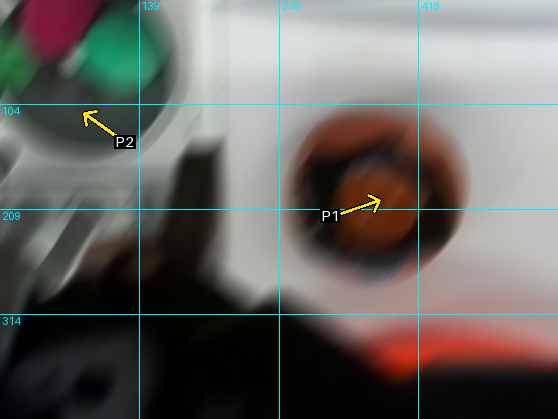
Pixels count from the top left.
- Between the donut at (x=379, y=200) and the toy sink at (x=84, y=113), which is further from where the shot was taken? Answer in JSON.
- {"answer": "toy sink"}
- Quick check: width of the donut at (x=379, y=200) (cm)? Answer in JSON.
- {"answer_cm": 5.8}
